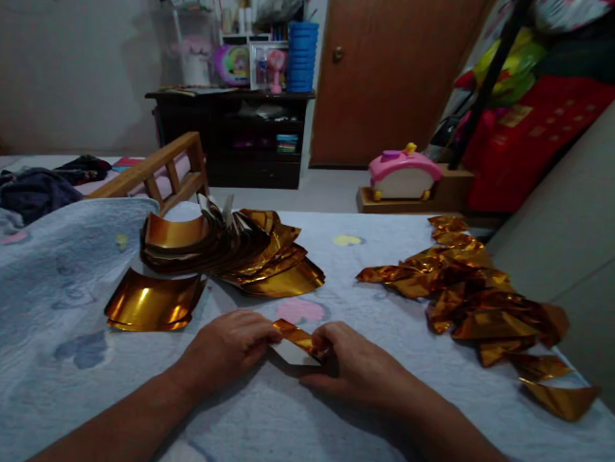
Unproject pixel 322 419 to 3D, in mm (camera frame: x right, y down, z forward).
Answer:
(16, 251, 269)

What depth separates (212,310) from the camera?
0.389 metres

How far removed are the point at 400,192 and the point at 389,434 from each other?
112.7 cm

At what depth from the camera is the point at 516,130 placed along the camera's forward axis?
3.531ft

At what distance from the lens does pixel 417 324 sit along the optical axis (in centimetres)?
40.4

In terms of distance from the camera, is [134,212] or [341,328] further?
[134,212]

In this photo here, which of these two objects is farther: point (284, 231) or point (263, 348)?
point (284, 231)

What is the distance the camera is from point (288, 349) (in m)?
0.319

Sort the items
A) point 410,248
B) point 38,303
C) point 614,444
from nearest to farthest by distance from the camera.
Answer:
1. point 614,444
2. point 38,303
3. point 410,248

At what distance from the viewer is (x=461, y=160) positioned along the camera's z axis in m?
1.257

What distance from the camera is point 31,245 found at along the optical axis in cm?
36.7

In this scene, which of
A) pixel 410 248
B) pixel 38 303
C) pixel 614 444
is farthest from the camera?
pixel 410 248

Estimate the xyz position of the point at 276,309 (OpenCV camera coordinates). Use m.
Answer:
(-0.044, 0.149, 0.400)

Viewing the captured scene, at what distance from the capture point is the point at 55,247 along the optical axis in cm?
40.6

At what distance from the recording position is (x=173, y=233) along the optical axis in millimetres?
450

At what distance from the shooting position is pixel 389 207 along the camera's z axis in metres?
1.248

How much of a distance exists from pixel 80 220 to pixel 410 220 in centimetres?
64.9

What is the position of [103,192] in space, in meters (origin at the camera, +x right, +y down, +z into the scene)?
(-0.420, -0.107, 0.572)

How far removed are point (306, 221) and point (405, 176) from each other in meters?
0.700

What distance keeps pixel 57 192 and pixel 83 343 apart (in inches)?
16.64

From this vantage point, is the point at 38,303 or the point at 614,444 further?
the point at 38,303

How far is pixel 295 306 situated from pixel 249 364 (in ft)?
0.457

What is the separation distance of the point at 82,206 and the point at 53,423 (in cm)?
43.5
